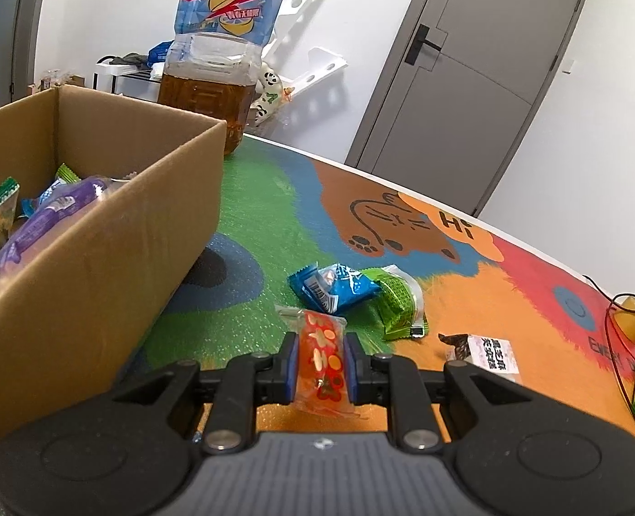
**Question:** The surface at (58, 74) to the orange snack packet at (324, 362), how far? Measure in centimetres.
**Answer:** 263.3 centimetres

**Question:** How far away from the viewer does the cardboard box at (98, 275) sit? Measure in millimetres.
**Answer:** 94 millimetres

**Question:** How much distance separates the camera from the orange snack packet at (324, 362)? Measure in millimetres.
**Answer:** 138 millimetres

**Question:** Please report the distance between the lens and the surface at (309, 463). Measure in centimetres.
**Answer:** 5.3 centimetres

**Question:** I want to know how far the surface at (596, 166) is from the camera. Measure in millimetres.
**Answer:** 953 millimetres

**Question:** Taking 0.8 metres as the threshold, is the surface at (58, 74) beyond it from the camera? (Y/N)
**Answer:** Y

